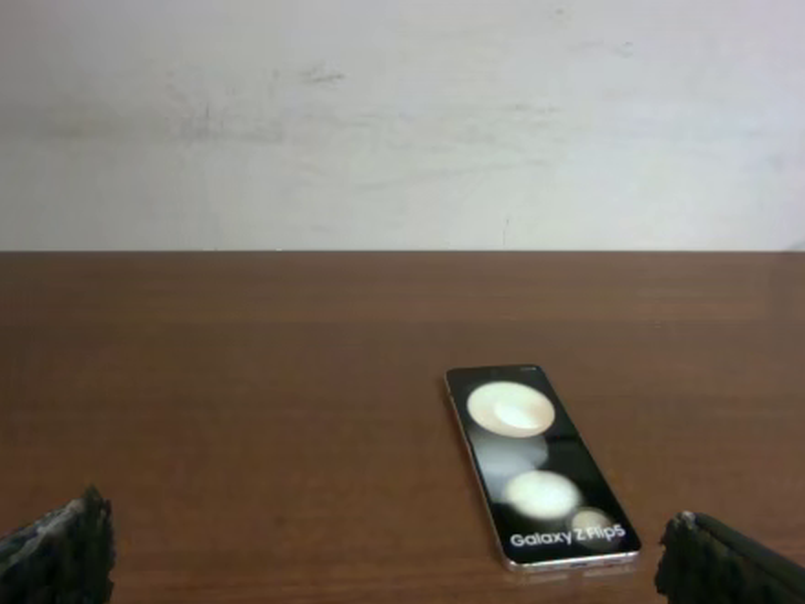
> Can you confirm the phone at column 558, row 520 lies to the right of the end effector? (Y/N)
Y.
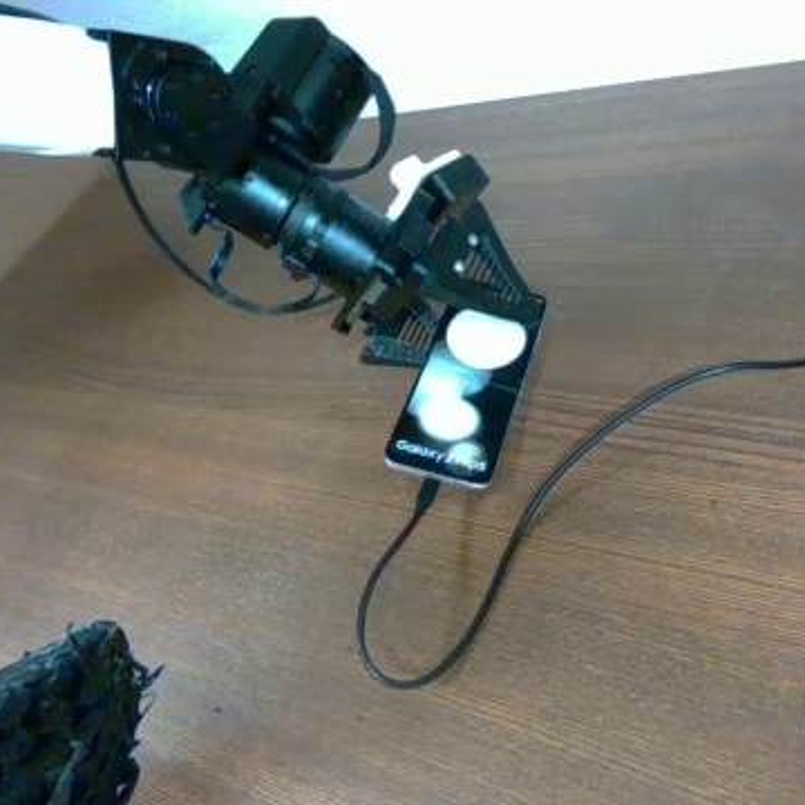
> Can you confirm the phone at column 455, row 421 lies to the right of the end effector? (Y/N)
N.
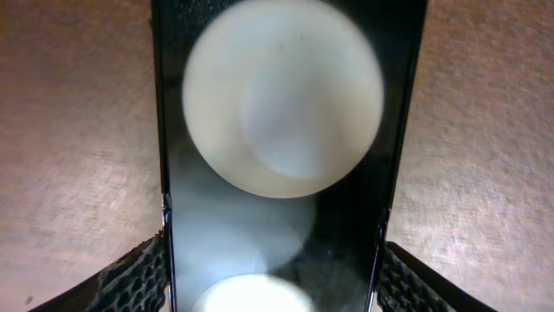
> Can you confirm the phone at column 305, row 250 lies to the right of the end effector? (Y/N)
Y.
